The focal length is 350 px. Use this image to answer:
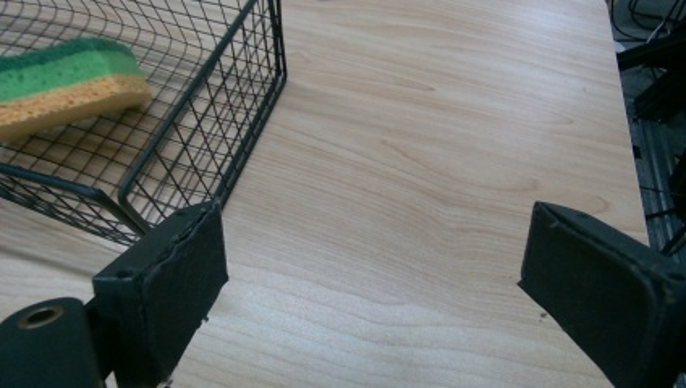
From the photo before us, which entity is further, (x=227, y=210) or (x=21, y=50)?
(x=21, y=50)

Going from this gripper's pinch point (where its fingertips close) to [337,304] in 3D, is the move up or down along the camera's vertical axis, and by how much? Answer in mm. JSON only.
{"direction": "down", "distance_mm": 47}

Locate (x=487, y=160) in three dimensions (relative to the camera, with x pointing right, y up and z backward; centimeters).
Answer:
(9.1, 2.0, -22.0)

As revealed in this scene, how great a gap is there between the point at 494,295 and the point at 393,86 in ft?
0.497

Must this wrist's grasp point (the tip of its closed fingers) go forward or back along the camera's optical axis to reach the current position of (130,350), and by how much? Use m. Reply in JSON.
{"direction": "back", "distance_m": 0.052}

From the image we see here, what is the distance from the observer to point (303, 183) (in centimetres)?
20.4

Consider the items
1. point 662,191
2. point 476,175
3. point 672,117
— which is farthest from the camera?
point 672,117

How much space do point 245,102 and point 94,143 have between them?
92 mm

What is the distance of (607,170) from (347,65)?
186 millimetres

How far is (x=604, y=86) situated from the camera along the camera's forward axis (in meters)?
0.262

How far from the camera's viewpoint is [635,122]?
1047 mm

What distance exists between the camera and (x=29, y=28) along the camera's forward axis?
25.8 cm

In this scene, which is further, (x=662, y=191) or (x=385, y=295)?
(x=662, y=191)

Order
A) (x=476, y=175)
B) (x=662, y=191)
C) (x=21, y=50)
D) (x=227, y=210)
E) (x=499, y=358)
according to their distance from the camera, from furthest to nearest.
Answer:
(x=662, y=191), (x=21, y=50), (x=476, y=175), (x=227, y=210), (x=499, y=358)

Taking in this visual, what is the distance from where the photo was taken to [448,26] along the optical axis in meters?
0.287

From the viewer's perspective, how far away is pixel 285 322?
0.542 feet

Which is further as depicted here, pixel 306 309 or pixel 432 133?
pixel 432 133

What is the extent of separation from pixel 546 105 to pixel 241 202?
0.217 m

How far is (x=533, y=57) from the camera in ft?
0.898

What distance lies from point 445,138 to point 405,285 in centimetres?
10.3

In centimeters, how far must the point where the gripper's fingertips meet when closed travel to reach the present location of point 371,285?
7.5

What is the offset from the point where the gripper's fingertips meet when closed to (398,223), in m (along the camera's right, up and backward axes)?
(0.022, -0.010, -0.082)

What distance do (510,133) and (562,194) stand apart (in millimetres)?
51

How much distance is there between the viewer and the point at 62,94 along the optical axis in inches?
6.16

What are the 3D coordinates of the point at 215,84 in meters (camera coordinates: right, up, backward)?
(-0.086, 0.074, -0.239)

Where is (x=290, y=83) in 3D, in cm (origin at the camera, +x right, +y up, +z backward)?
(-3.6, 7.7, -24.4)

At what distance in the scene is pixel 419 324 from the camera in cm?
16.8
